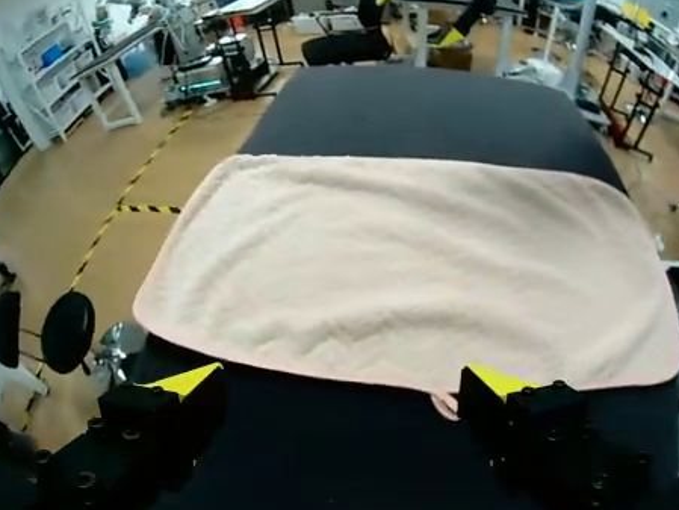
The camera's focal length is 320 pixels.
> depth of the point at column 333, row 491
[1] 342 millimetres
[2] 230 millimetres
[2]
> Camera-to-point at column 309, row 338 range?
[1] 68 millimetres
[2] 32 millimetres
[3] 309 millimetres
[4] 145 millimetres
[3]
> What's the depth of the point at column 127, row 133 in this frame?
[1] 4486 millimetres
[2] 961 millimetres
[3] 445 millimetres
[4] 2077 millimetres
[4]
